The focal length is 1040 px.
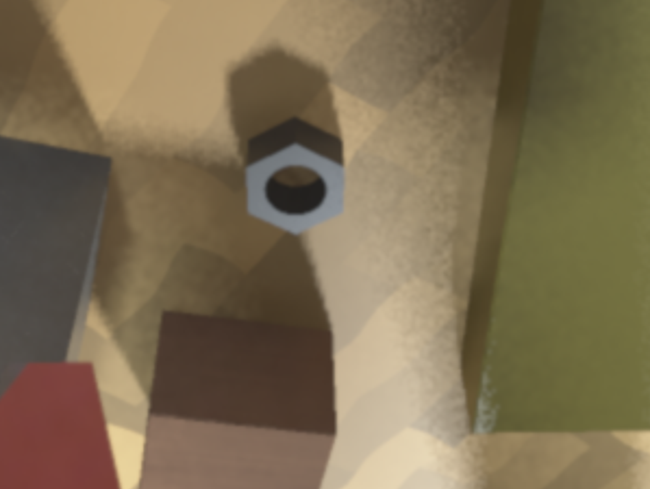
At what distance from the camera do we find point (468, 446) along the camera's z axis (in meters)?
0.367

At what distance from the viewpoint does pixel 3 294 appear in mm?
236

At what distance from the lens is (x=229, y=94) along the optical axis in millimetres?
274

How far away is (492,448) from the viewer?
1.208ft

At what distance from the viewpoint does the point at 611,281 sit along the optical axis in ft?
0.910

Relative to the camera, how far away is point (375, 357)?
0.337 meters

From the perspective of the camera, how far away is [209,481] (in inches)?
12.10

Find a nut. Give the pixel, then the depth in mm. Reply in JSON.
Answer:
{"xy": [292, 198], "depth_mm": 288}
